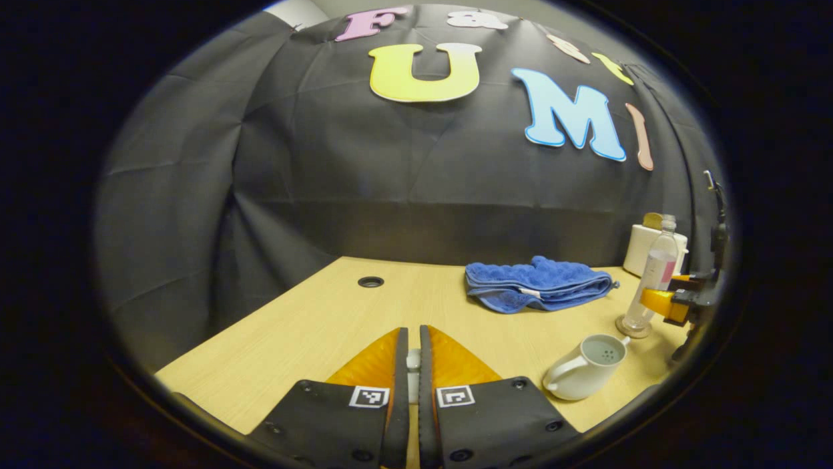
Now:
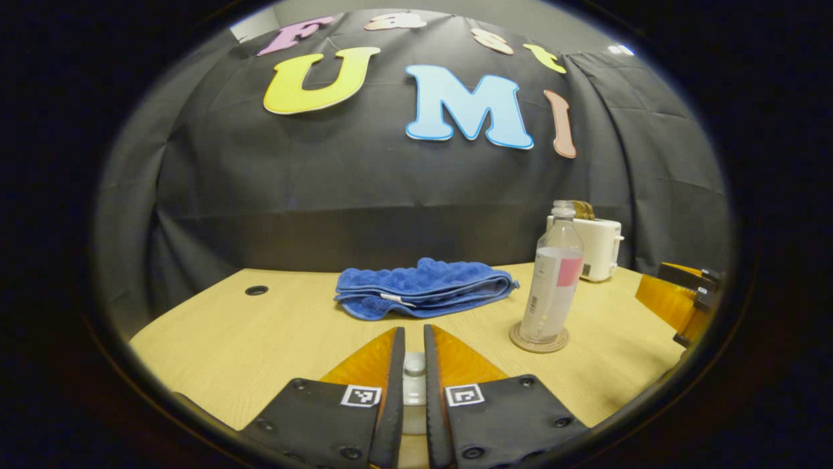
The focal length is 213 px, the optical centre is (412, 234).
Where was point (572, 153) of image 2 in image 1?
[651, 166]
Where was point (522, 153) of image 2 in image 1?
[617, 164]
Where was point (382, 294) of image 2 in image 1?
[521, 289]
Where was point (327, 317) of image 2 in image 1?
[465, 309]
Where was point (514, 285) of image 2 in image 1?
[614, 285]
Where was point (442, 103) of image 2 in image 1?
[552, 110]
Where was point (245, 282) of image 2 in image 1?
[353, 271]
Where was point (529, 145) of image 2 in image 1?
[623, 157]
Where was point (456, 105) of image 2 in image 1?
[563, 113]
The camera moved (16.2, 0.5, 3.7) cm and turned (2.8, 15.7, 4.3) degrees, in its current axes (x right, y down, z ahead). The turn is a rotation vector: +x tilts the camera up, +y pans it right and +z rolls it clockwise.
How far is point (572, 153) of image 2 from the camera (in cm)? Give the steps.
Match in image 1: (651, 166)
Lens distortion: too large to triangulate
Depth ≈ 55.8 cm
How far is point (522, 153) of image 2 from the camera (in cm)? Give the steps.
Match in image 1: (617, 164)
Lens distortion: too large to triangulate
Depth ≈ 53.6 cm
